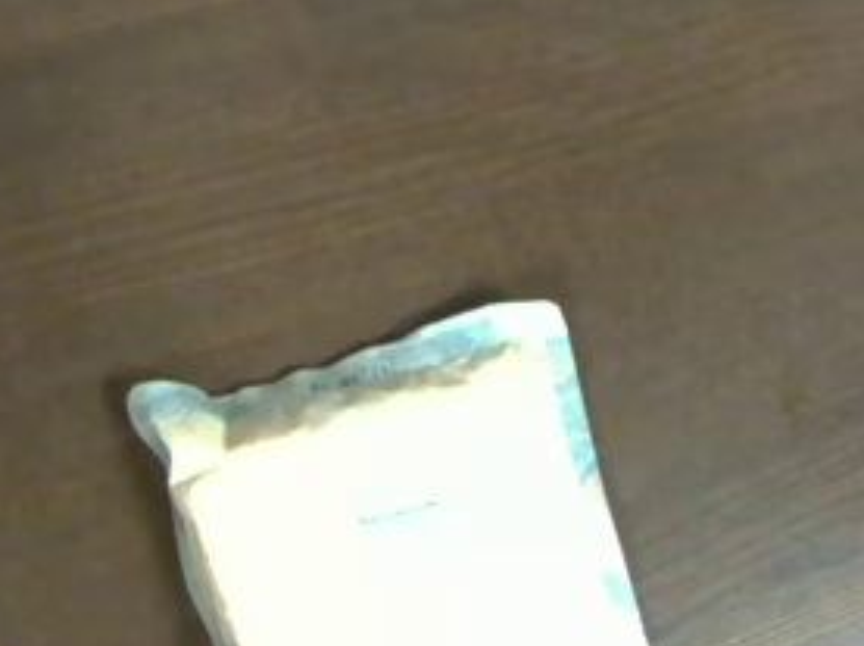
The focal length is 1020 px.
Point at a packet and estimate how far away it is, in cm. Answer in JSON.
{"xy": [397, 532], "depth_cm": 32.6}
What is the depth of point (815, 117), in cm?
41.6
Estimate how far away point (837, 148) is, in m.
0.41
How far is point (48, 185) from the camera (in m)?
0.36
